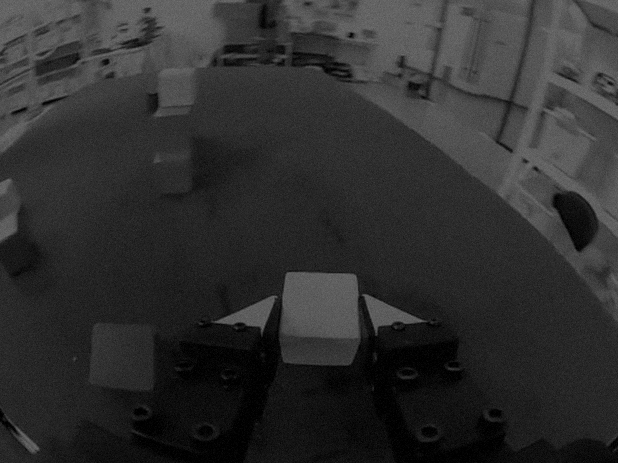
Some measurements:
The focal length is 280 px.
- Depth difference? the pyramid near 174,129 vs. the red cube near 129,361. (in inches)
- Just about 4.4 in.
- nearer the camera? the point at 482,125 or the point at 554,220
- The point at 554,220 is closest.
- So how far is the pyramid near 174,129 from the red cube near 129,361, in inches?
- I get 6.9 in.
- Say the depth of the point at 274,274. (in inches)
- 6.5 in or so.
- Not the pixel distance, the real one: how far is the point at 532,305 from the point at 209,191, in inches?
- Around 10.6 in, point to point.
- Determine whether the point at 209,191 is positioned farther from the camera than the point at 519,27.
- No
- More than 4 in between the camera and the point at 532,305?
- Yes
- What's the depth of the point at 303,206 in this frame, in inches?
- It's about 8.6 in away.
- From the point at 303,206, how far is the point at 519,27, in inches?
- About 152.6 in apart.
